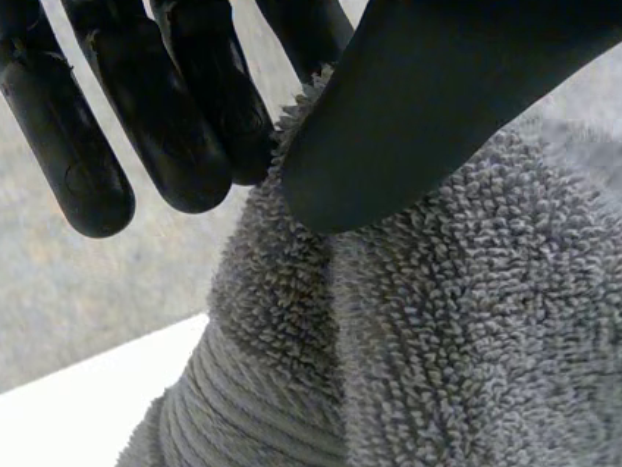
The distance between the lens and pixel column 63, row 272 is 0.66 meters.
The distance between the lens and pixel column 27, row 175 is 0.62 meters.
The distance between the lens and pixel column 562, row 105 is 0.90 meters.
